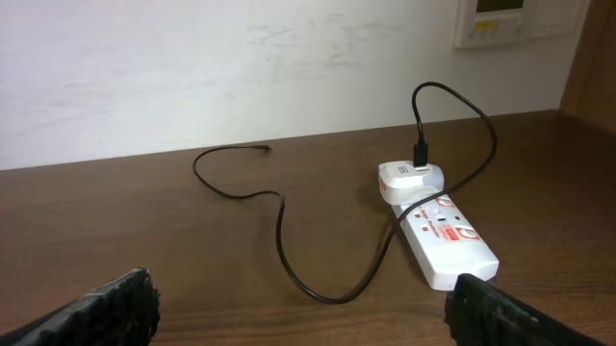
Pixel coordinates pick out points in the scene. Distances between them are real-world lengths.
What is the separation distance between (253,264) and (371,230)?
0.140 meters

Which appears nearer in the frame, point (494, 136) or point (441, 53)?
point (494, 136)

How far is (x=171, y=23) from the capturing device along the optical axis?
0.515m

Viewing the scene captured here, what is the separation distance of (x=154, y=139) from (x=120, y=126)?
0.064 meters

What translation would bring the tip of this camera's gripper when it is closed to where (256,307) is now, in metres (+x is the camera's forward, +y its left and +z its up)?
(0.194, 0.045, -0.091)

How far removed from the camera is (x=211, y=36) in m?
0.529

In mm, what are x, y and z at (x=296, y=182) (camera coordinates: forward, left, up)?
(477, 13, -15)

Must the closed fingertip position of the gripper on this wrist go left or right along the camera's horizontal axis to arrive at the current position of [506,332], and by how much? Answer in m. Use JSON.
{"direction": "right", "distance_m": 0.046}

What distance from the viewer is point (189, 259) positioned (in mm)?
353

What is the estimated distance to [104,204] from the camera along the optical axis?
1.550 feet

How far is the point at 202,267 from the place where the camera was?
1.116 ft

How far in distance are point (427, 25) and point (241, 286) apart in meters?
0.520

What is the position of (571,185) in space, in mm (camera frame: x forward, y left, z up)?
(409, -352, -18)

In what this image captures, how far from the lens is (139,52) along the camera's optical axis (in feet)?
1.748

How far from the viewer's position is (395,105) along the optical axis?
612 millimetres

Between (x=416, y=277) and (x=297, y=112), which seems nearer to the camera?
(x=416, y=277)

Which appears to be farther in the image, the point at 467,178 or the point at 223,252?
the point at 467,178

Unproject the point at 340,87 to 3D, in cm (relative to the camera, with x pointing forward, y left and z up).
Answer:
(58.8, -6.6, 15.8)

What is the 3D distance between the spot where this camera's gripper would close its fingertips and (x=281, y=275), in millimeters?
238

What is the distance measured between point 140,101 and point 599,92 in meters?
0.831

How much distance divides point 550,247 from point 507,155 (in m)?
0.216

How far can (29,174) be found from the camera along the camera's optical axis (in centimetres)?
58.9

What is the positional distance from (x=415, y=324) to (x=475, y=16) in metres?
0.519

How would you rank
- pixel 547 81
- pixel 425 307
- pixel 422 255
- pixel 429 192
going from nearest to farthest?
pixel 425 307
pixel 422 255
pixel 429 192
pixel 547 81

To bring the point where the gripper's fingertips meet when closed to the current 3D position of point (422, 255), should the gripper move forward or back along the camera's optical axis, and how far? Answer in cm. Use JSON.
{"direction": "forward", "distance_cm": 20.8}

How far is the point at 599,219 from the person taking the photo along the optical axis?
1.142 ft

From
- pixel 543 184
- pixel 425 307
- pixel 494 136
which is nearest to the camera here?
pixel 425 307
